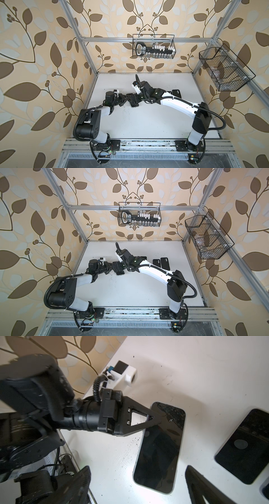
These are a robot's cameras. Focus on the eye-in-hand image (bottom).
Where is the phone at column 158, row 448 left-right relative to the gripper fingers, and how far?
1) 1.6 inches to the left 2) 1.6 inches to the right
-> 2)
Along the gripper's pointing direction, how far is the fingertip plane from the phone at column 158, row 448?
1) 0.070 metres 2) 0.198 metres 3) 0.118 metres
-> 1)
